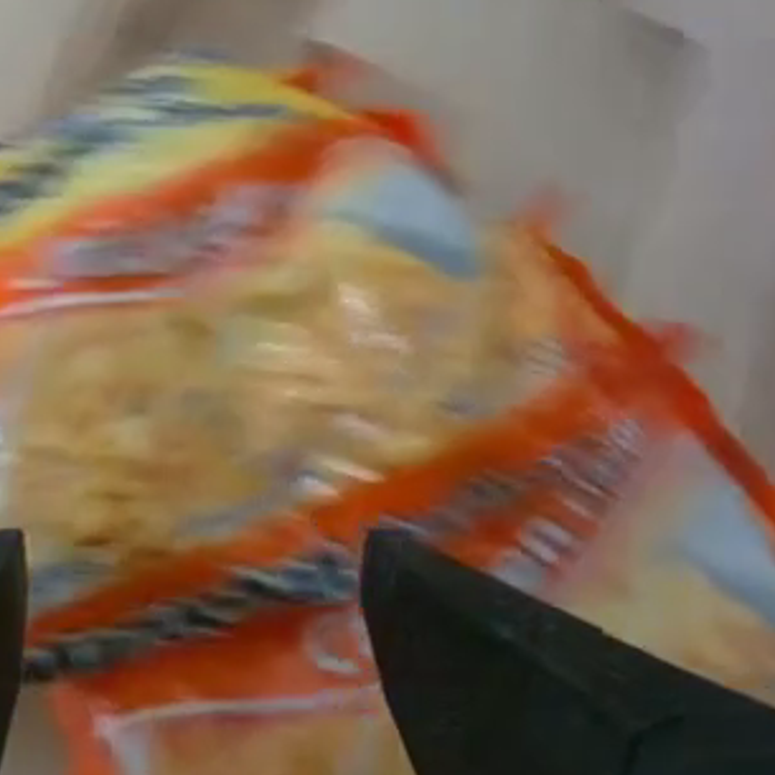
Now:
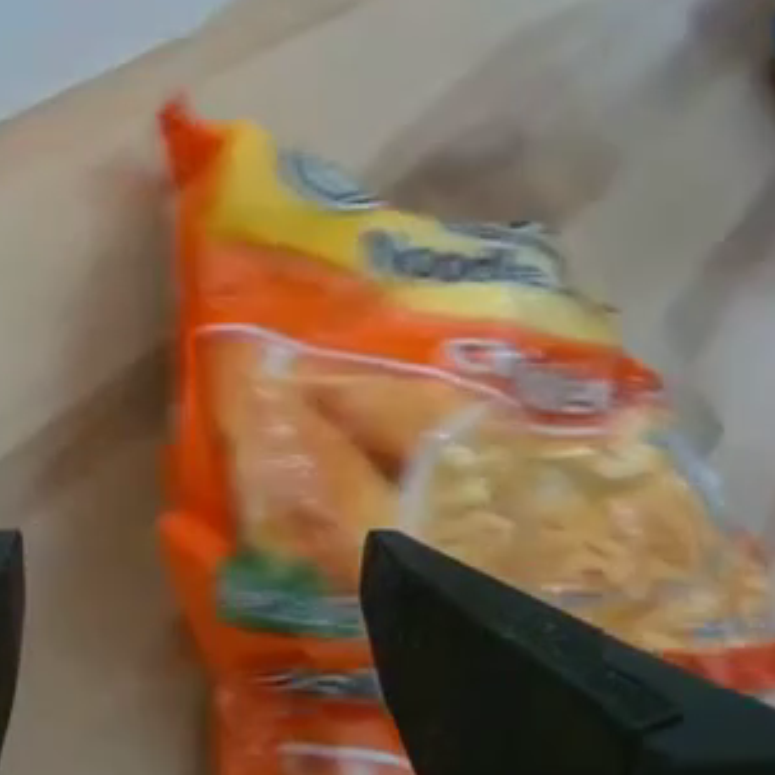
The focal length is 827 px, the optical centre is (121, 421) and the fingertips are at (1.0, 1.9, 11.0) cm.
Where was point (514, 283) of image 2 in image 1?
[96, 156]
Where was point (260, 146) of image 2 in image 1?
out of view
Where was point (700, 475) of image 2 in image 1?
[431, 212]
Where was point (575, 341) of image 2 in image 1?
[196, 169]
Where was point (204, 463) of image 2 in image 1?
out of view
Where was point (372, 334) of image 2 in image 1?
out of view
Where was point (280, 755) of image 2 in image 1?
[105, 737]
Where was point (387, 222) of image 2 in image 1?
out of view
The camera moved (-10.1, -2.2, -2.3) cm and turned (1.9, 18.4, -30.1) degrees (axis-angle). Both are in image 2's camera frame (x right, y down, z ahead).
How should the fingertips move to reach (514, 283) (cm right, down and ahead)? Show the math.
Same point in image 1: (96, 156)
Lens distortion: small
With the camera's turn undone = (96, 156) rotated by (-1.9, -18.4, 30.1) degrees = (-30, 131)
Shift in x = -30 - 514 = -544 px
Pixels from centre = -30 - 121 = -151 px
Depth = (focal length · move right - pixels from centre · move ahead) / shift = (827 · (-10.1) - (-151) · (-2.3)) / (-544) = (-8352.7 - 347.3) / (-544) = -8700 / (-544) = 16.0 cm
Right of the camera = (x - centre x) · depth / focal length = (514 - 121) · 16.0 / 827 = 7.6 cm
Down from the camera = (y - centre y) · depth / focal length = (283 - 421) · 16.0 / 827 = -2.7 cm
Offset = (right, down, depth) - fingertips = (7.6, -2.7, 16.0) - (1.0, 1.9, 11.0) = (6.6, -4.6, 5.0) cm
Between the fingers? no
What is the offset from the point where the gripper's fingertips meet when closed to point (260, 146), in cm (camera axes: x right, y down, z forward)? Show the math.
Same point in image 1: out of view, so can't triangulate
Depth ≈ 16.1 cm
Right of the camera = (x - centre x) · depth / focal length = (260 - 121) · 16.1 / 827 = 2.7 cm
Down from the camera = (y - centre y) · depth / focal length = (146 - 421) · 16.1 / 827 = -5.4 cm
Offset = (right, down, depth) - fingertips = (2.7, -5.4, 16.1) - (1.0, 1.9, 11.0) = (1.7, -7.3, 5.1) cm
Between the fingers? no
